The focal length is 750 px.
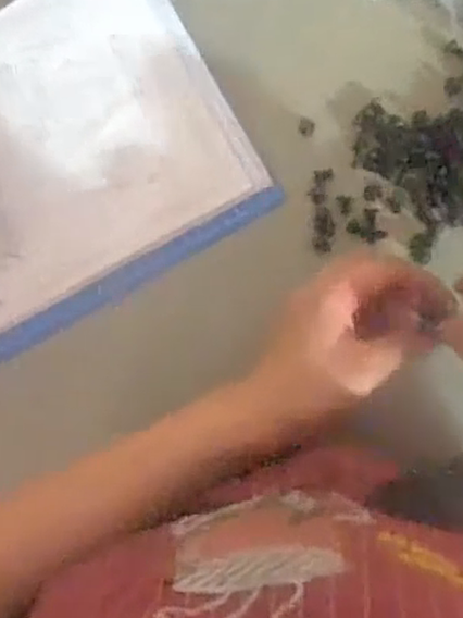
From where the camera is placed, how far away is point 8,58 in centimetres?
51.5

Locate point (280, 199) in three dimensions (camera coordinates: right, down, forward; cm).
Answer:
(3.3, -7.5, 50.9)

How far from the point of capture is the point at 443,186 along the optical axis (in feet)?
1.66

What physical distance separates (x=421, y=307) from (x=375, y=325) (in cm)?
3.0

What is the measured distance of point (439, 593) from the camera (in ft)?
0.87

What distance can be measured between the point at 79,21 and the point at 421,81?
0.784ft

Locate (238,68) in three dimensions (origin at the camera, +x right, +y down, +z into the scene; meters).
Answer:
(0.005, -0.173, 0.536)

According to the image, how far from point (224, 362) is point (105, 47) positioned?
23.4 centimetres

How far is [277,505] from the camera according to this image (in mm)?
306

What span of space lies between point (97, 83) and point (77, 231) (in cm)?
10.5

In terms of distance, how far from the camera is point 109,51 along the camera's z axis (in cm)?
51.7

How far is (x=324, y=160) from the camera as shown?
1.687 ft

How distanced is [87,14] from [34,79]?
5.9 centimetres

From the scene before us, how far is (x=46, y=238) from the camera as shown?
20.04 inches

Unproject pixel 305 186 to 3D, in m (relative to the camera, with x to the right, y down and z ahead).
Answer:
(0.050, -0.083, 0.509)

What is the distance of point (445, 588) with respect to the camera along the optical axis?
271 mm

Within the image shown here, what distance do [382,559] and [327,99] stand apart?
34.4 centimetres

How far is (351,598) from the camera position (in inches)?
10.14
